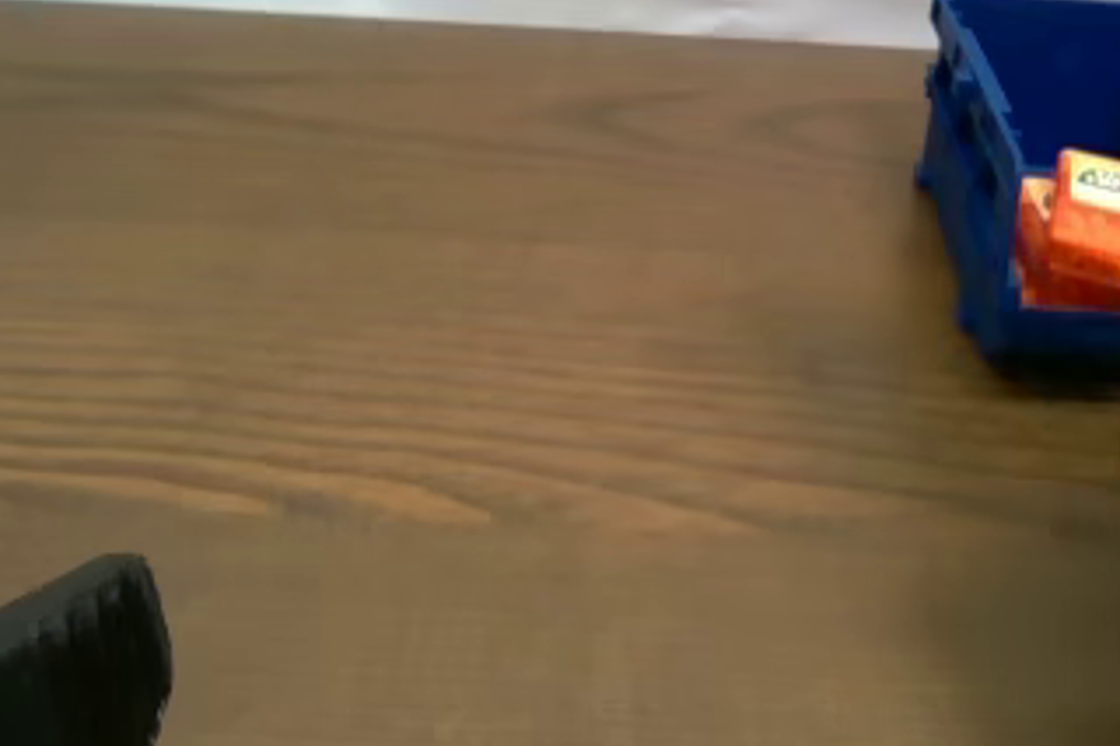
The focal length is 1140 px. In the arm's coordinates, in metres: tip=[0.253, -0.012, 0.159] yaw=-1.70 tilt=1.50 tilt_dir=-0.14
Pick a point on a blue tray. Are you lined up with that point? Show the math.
Blue tray: pixel (1051, 78)
Spot straight below the gripper: below the image
Error right in the image ≈ 0.142 m
Error up in the image ≈ 0.400 m
Image right, in the arm's axes = (cos(yaw), sin(yaw)) = (cos(-1.70), sin(-1.70)) = (-0.129, -0.992)
Image up, in the arm's axes = (-sin(yaw), cos(yaw)) = (0.992, -0.129)
Move = error right × image right + error up × image up = 0.142 × (-0.129, -0.992) + 0.400 × (0.992, -0.129) = (0.378, -0.192) m
New position = tip + move = (0.253, -0.012) + (0.378, -0.192) = (0.631, -0.204) m
Distance to move = √(0.378² + (-0.192)²) = 0.424 m
Lined up (within 0.02 m)? 0.424 ≥ 0.02, so no
